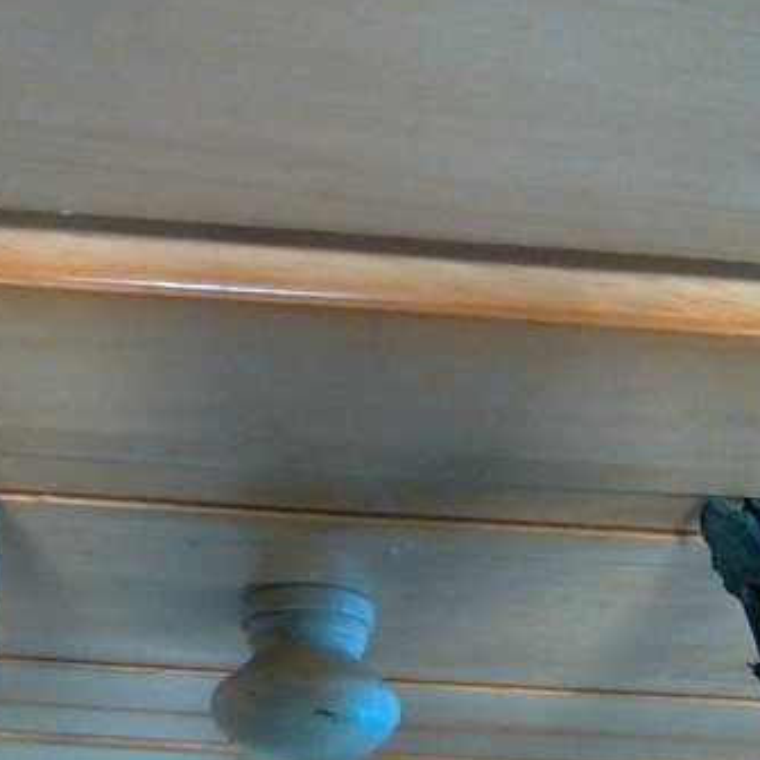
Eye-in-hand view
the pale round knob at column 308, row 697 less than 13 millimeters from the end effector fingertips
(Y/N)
N
